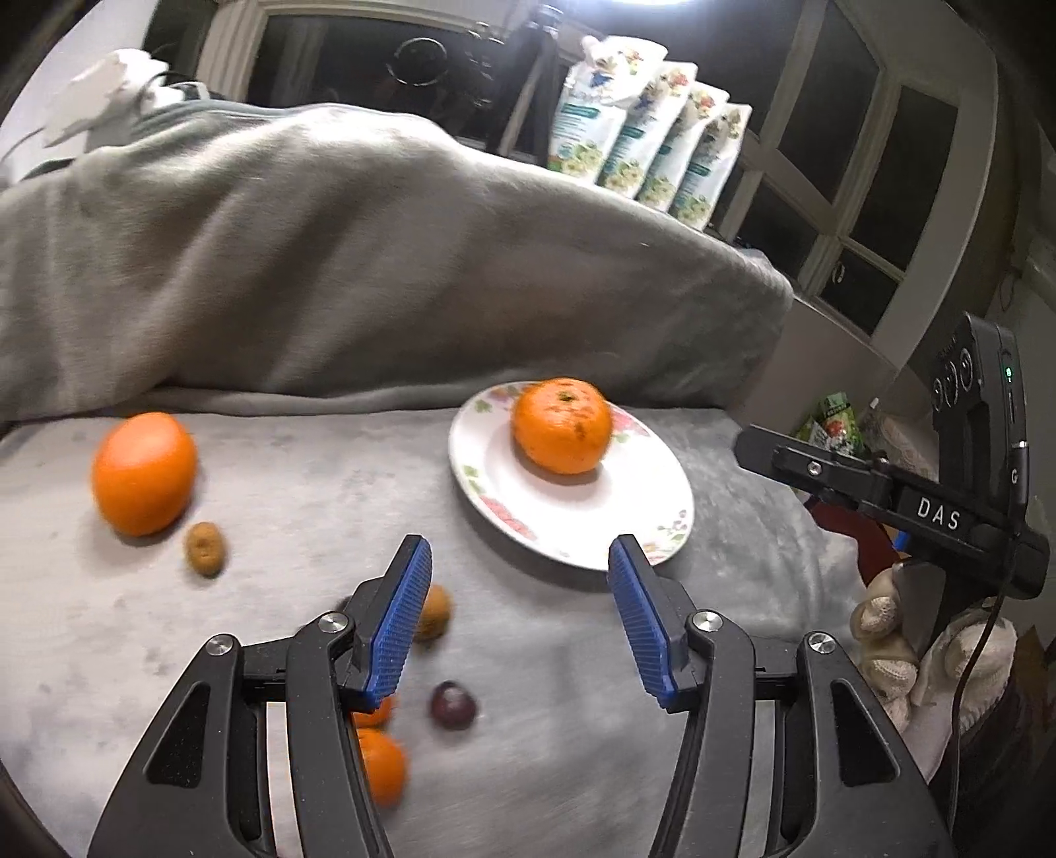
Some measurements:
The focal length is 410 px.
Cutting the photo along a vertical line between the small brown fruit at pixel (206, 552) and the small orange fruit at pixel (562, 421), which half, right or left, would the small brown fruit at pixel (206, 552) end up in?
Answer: Left
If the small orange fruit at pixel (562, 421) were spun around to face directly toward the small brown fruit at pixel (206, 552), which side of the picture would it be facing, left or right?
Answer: Left
